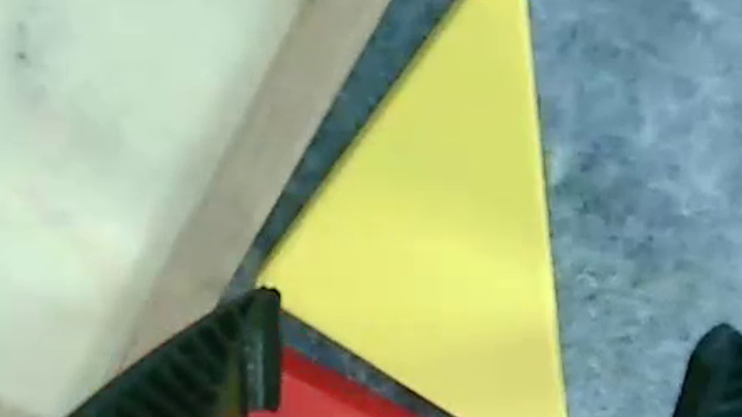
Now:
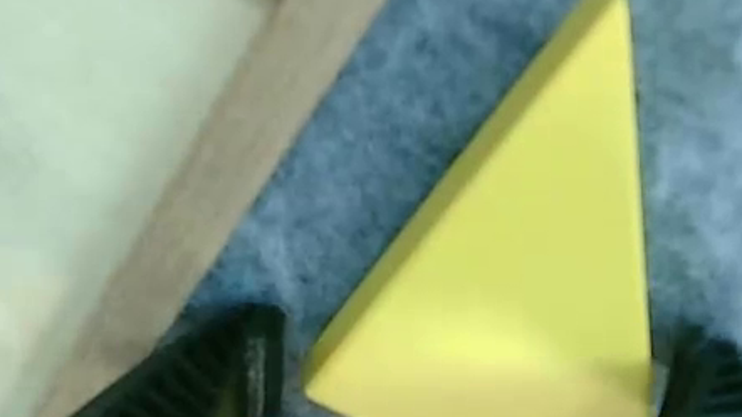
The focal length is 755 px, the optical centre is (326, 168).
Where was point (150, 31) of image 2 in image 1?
[208, 17]
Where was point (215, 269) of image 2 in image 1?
[267, 224]
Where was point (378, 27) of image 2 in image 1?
[394, 4]
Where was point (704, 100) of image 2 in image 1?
[672, 47]
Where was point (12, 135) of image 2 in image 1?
[96, 115]
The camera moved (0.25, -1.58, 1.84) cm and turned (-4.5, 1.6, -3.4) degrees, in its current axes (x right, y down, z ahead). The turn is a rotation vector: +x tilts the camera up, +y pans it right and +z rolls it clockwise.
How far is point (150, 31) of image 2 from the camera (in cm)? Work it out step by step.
Match in image 1: (208, 17)
Lens distortion: small
Without the rotation = (208, 17) rotated by (4.5, -1.6, 3.4) degrees = (195, -54)
Shift in y = -54 − 31 = -85 px
Pixels from centre = -54 − 168 = -222 px
Depth = (focal length × move down − pixels from centre × move ahead) ÷ shift = (755 × (-1.58) − (-222) × 1.84) ÷ (-85) = (-1192.9 − (-408.48)) ÷ (-85) = -784.42 ÷ (-85) = 9.2 cm
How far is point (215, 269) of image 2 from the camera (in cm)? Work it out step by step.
Match in image 1: (267, 224)
Lens distortion: small
Without the rotation = (267, 224) rotated by (4.5, -1.6, 3.4) degrees = (244, 160)
Shift in y = 160 − 269 = -109 px
Pixels from centre = 160 − 168 = -8 px
Depth = (focal length × move down − pixels from centre × move ahead) ÷ shift = (755 × (-1.58) − (-8) × 1.84) ÷ (-109) = (-1192.9 − (-14.72)) ÷ (-109) = -1178.18 ÷ (-109) = 10.8 cm
